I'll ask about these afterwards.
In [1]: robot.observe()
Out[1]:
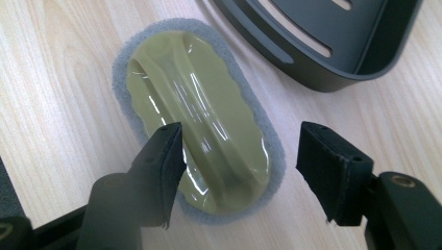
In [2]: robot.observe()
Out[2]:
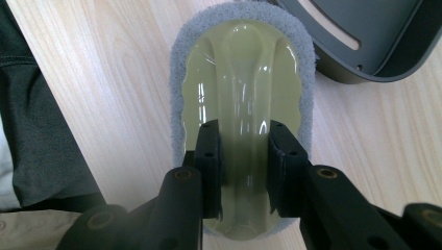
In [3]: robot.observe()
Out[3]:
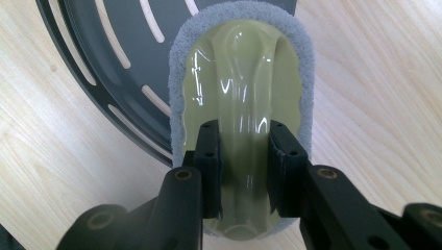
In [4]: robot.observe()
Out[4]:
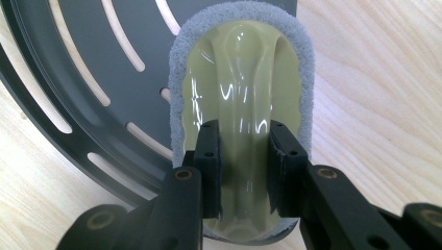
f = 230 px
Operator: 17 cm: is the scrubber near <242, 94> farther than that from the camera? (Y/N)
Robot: N.
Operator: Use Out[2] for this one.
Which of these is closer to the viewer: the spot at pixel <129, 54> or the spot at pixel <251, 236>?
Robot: The spot at pixel <251, 236>.
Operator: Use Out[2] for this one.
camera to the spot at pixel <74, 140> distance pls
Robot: Approx. 27.5 cm.
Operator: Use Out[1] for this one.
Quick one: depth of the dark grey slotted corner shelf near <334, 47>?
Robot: Approx. 17.2 cm.
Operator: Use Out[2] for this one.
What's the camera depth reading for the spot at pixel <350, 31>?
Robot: Approx. 17.4 cm.
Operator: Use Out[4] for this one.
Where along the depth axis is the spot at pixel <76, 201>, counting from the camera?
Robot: Approx. 19.5 cm.
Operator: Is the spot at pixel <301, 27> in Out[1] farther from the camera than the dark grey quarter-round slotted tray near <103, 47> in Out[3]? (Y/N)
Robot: N.
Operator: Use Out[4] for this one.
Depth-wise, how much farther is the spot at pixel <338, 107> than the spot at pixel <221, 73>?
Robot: Approx. 9.0 cm.
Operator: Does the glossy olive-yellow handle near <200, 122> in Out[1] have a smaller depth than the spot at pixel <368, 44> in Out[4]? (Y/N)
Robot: Y.
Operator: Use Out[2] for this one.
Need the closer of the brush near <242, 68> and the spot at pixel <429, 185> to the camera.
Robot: The brush near <242, 68>.
